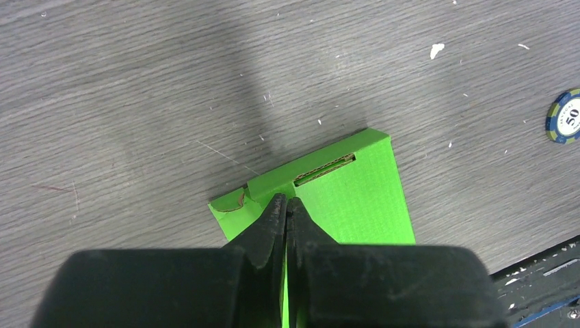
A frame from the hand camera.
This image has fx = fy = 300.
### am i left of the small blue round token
yes

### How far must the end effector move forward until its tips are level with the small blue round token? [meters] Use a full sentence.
Measured along the approach axis, the fingertips are short of the small blue round token by 0.078 meters.

